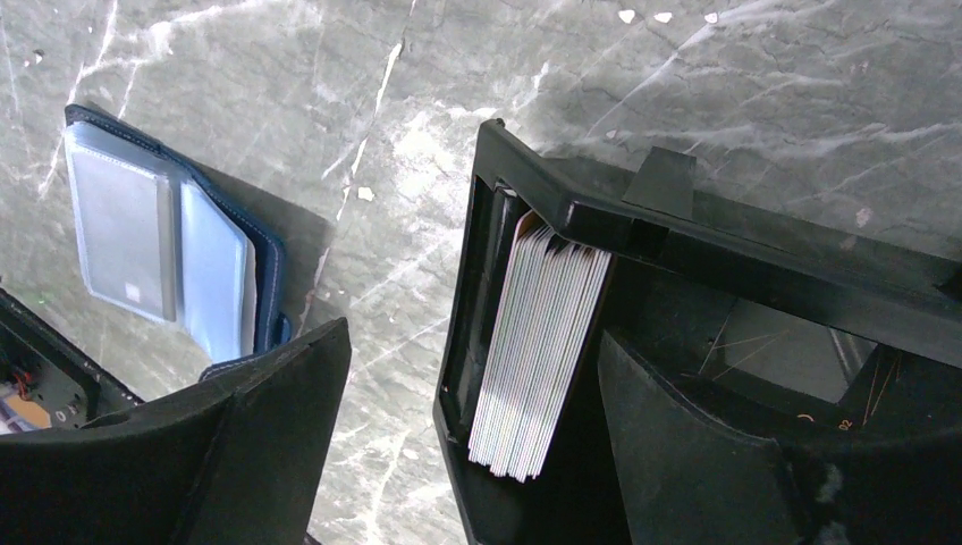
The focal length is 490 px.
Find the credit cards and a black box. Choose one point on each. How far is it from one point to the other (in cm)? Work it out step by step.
Credit cards: at (545, 352), depth ≈ 13.8 cm
Black box: at (567, 193), depth ≈ 9.8 cm
Gap in the image plane ≈ 3.8 cm
Depth gap = 13.8 - 9.8 = 4.0 cm
Total distance = sqrt(gap in the image plane^2 + depth gap^2) = sqrt(3.8^2 + 4.0^2) = 5.5 cm
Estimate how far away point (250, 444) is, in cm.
8.7
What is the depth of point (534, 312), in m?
0.134
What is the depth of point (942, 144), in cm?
13.3
